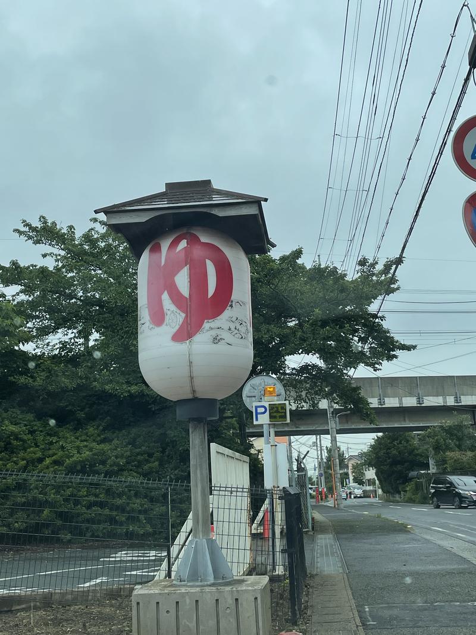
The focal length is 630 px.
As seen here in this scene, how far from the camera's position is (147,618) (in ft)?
15.7

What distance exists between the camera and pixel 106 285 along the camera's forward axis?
20.8 m

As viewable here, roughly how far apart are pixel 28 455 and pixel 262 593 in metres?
13.4

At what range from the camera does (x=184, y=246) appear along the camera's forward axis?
18.4 ft

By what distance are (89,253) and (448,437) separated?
32.5 m

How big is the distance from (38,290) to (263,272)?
8160 millimetres

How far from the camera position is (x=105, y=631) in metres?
6.10

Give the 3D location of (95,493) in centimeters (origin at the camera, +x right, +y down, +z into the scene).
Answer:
(-310, 382, 1377)

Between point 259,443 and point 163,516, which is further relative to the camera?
point 259,443

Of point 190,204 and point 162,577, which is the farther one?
point 162,577

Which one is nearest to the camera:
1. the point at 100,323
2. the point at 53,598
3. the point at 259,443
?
the point at 53,598

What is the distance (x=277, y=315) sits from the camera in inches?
778

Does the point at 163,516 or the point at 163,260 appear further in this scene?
the point at 163,516

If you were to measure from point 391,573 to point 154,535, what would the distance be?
7.04m

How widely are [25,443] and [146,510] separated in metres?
4.08

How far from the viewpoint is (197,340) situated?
535cm

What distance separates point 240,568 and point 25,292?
17.0 meters

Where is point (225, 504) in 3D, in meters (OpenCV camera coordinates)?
(-0.15, 2.30, 7.80)

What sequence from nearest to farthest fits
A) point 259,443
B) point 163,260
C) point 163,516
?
1. point 163,260
2. point 163,516
3. point 259,443

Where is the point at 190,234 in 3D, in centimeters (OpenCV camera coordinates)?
(-42, -74, 567)

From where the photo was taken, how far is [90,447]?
58.1 feet

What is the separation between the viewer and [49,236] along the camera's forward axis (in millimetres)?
25062

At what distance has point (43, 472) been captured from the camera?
53.8 feet
